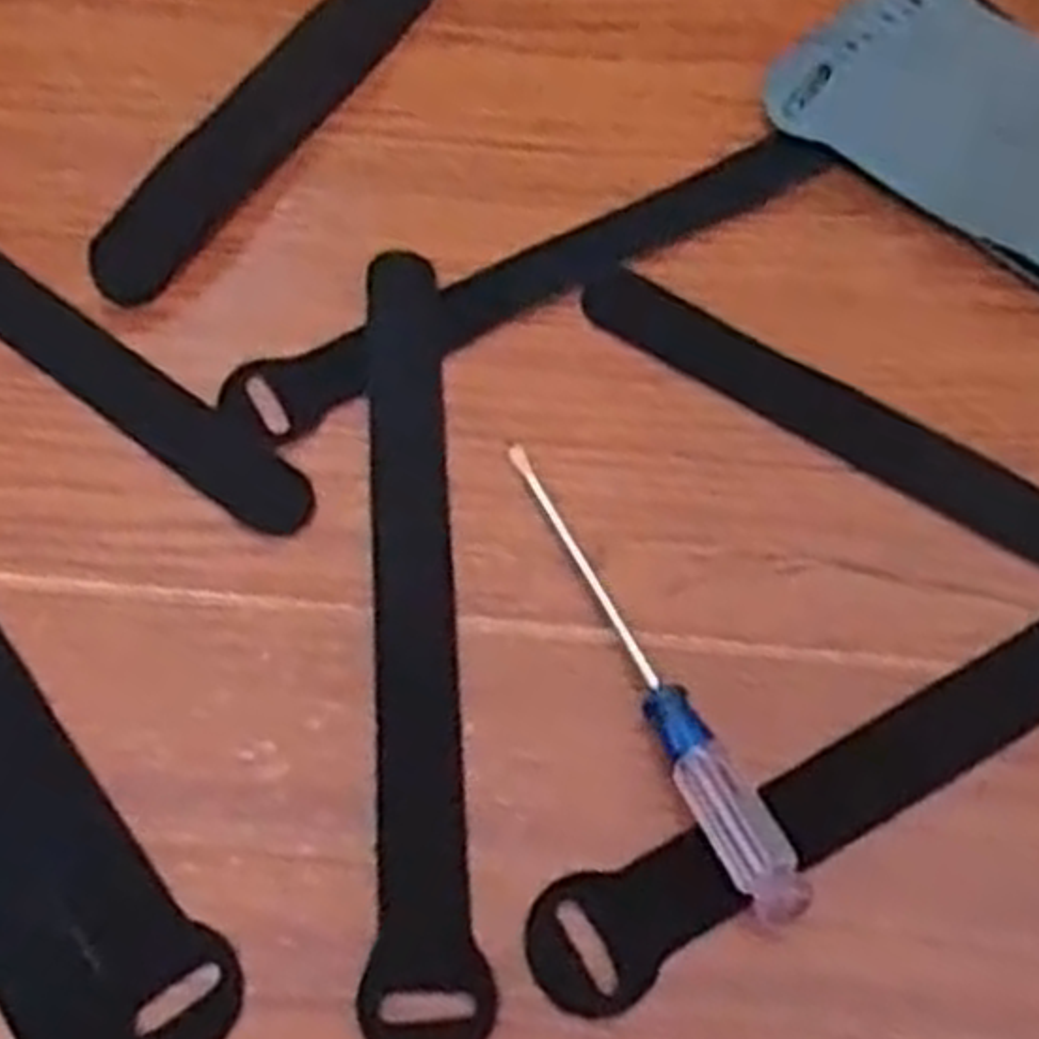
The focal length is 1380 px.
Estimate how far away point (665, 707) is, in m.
0.309
